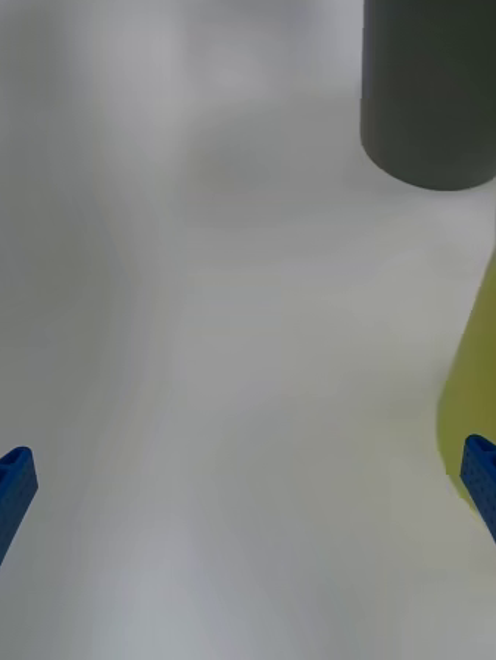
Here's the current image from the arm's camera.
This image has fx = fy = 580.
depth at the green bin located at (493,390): 29.6 cm.
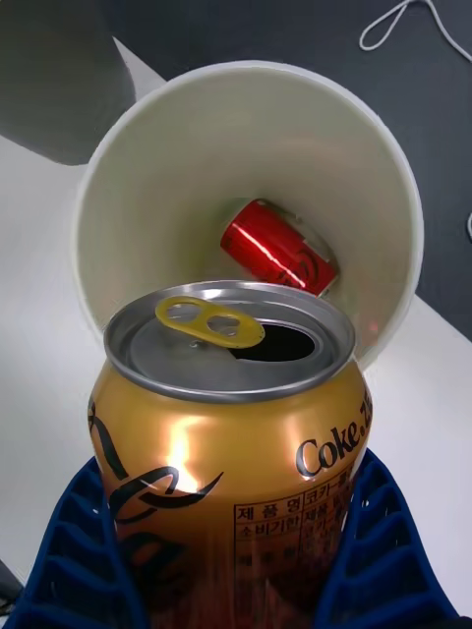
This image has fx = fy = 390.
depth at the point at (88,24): 34.7 cm.
